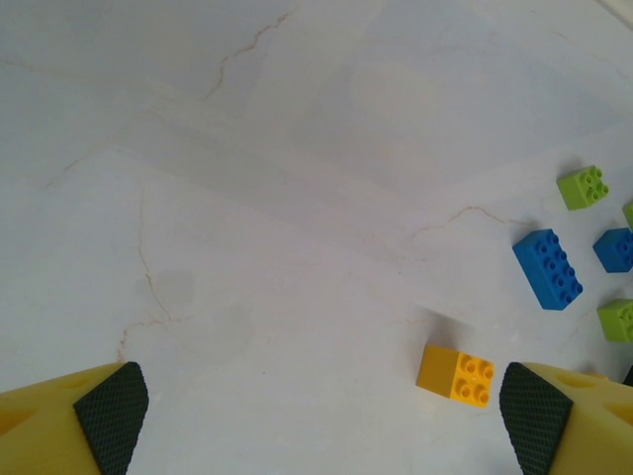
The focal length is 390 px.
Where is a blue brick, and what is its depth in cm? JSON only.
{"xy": [541, 256], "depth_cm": 32.2}
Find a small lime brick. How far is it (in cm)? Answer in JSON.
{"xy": [584, 188], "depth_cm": 35.1}
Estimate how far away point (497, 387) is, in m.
0.314
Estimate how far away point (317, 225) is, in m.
0.275
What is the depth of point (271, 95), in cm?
27.4
